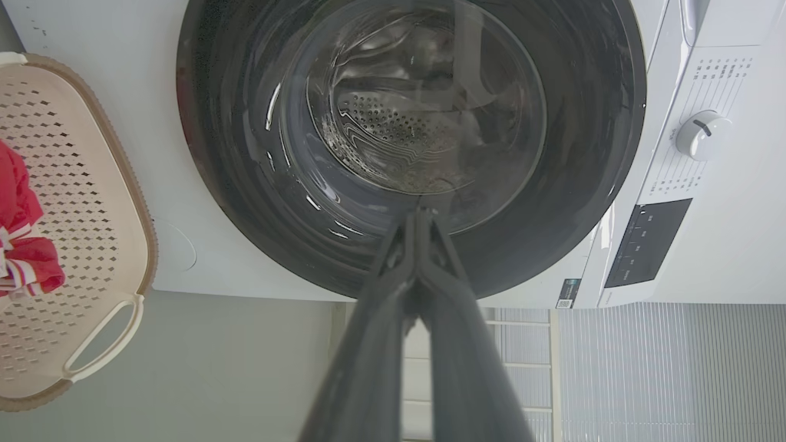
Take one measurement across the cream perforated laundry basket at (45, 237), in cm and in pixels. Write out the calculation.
Actual span: about 32.4 cm
Edges: (45, 57), (45, 403)
Span in the image = 403 - 57 = 346 px
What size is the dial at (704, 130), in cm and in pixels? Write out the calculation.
Actual span: about 5.6 cm
Edges: (690, 156), (715, 112)
Span in the image = sqrt((715 - 690)^2 + (156 - 112)^2) = 51 px
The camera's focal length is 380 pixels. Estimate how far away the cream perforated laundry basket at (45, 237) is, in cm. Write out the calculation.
Distance = focal length * actual span / span in the image = 380 * 32.4 / 346 = 35.6 cm
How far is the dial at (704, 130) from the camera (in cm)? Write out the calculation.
Distance = focal length * actual span / span in the image = 380 * 5.6 / 51 = 41.7 cm
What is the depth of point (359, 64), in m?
0.460
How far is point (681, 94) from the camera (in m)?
0.414
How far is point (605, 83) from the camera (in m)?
0.373
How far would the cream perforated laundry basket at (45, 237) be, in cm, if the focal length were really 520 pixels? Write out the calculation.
Distance = focal length * actual span / span in the image = 520 * 32.4 / 346 = 48.7 cm
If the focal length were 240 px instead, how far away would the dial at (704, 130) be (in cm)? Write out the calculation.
Distance = focal length * actual span / span in the image = 240 * 5.6 / 51 = 26.4 cm
